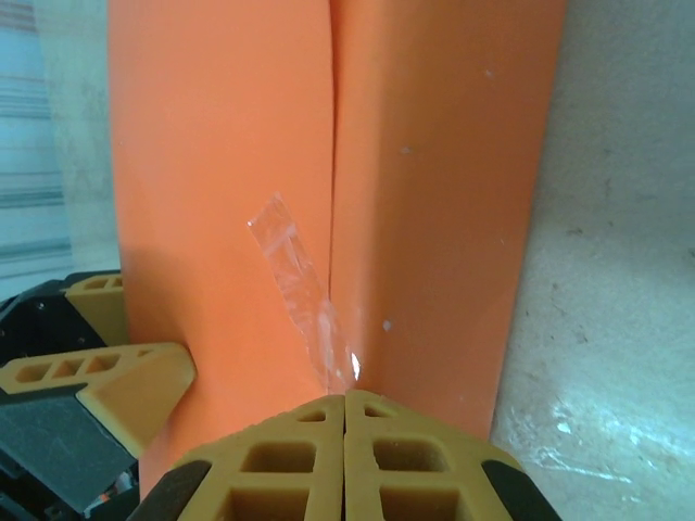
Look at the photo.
Calculate the distance from the surface at (578, 479) to the surface at (455, 114). (in centimeters) Digits only.

11.8

Could you estimate how far the surface at (455, 114) is from the camera? (in centimeters) Digits only.

9.0

Measure the straight-line distance from the surface at (272, 231) to the surface at (617, 206). (in centimeters) Digits only.

9.0

The surface at (617, 206) is less than 5 centimetres from camera, true?

no

Tell which is farther away: the surface at (578, 479) or the surface at (272, 231).

surface at (578, 479)

